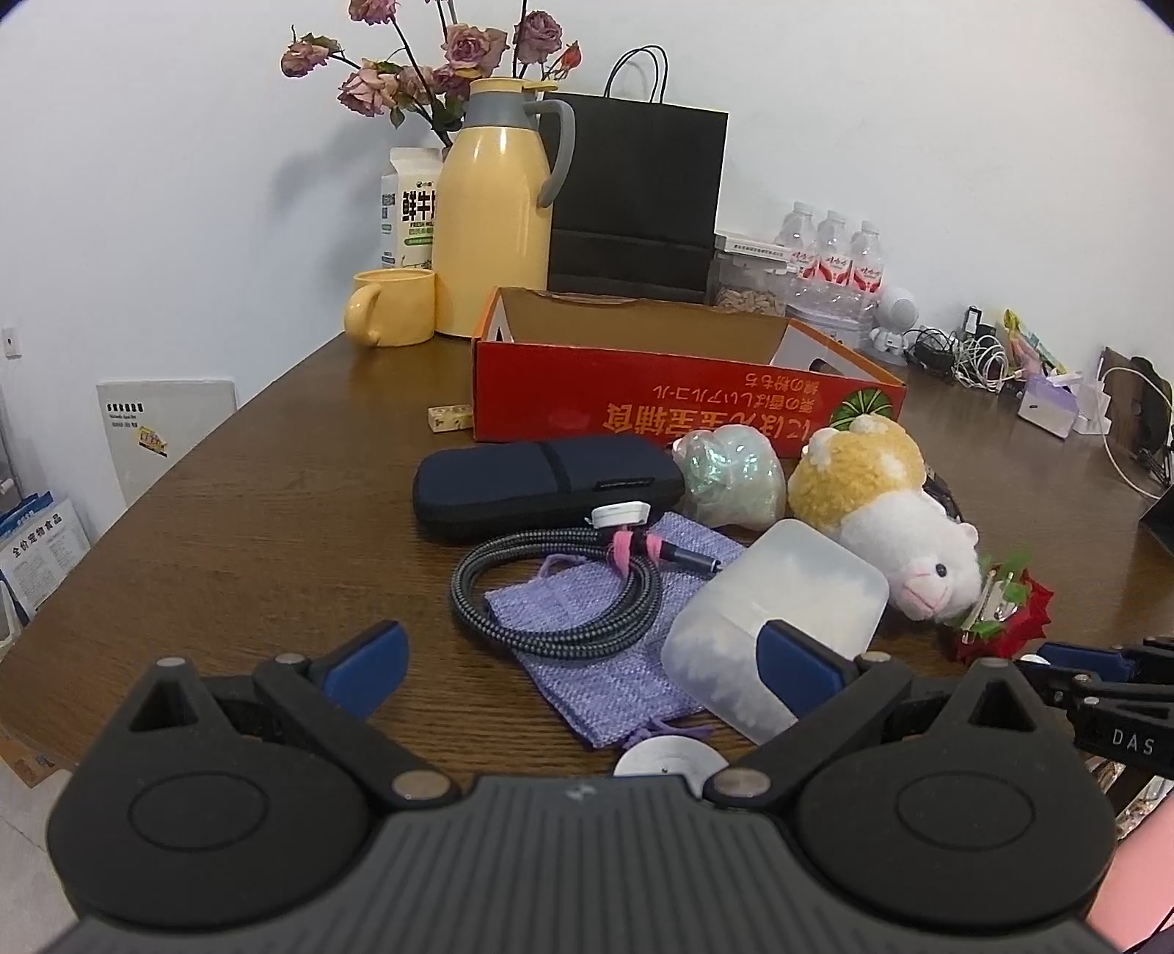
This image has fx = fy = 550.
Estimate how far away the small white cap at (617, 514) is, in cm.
27.0
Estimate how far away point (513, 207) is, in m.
0.538
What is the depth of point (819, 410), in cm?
37.5
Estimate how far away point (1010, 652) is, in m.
0.197
